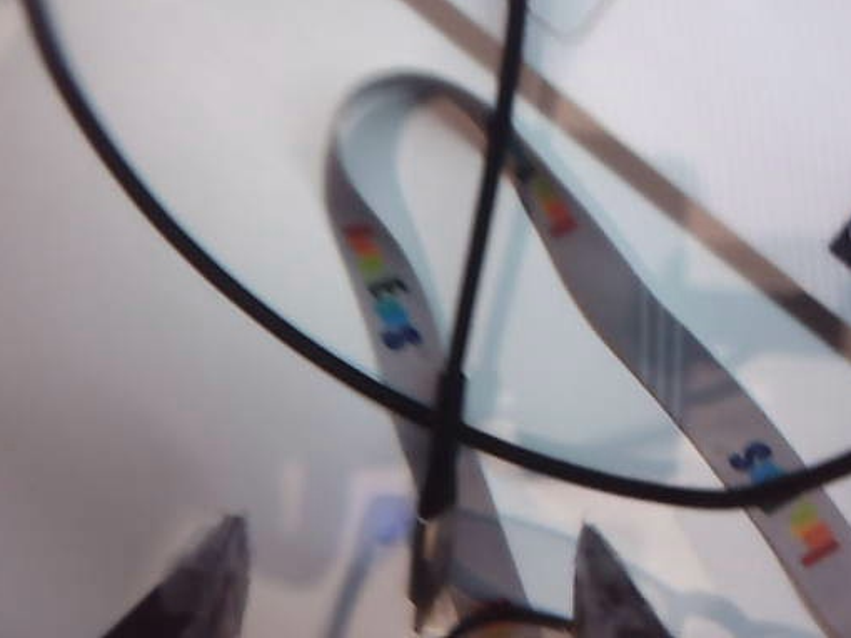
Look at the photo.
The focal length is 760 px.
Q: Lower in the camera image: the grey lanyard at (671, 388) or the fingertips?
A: the fingertips
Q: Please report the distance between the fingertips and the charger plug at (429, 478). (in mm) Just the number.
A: 53
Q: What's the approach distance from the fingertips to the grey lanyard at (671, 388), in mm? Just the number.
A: 50
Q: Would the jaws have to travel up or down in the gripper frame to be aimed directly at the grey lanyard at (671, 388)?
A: down
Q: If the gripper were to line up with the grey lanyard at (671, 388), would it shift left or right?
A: right
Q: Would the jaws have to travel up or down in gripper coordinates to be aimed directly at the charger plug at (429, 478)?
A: down
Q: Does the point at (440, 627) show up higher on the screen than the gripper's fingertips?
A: no
